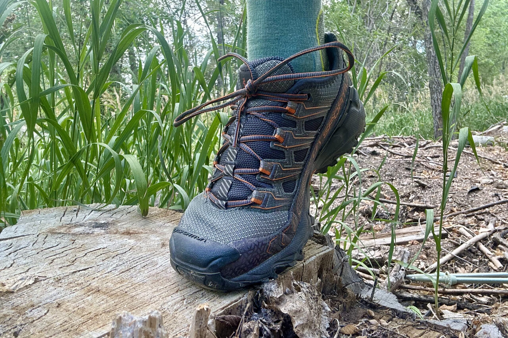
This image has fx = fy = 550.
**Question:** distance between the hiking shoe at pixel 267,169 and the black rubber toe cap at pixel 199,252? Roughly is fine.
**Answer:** approx 125 mm

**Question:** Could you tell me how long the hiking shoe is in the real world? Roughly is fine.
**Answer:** Estimated 319 mm.

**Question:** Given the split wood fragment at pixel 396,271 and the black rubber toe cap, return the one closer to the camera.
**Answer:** The black rubber toe cap, it seems.

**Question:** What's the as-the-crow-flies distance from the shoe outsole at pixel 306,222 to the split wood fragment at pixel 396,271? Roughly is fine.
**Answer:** I get 237 mm.

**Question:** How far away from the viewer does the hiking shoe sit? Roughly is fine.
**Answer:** About 618 mm from the camera.

